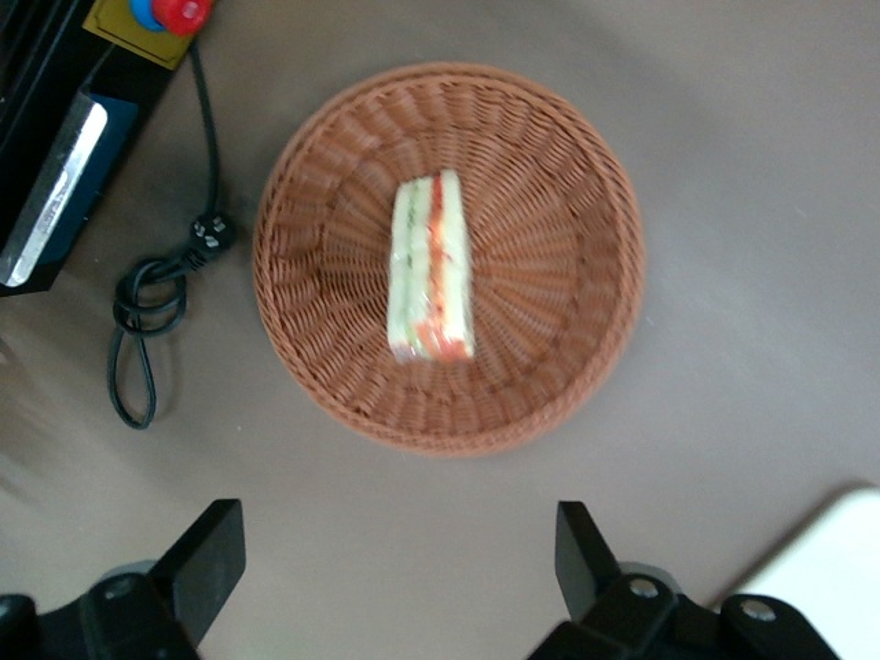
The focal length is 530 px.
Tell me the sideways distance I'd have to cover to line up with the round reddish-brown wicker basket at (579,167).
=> 0.11 meters right
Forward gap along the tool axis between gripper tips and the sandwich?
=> 0.20 meters
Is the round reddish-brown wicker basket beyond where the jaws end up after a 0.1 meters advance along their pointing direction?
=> Yes
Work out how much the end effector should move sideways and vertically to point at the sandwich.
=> 0.00 meters right, 0.06 meters up
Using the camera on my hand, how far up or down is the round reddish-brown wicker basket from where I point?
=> 0.14 meters up
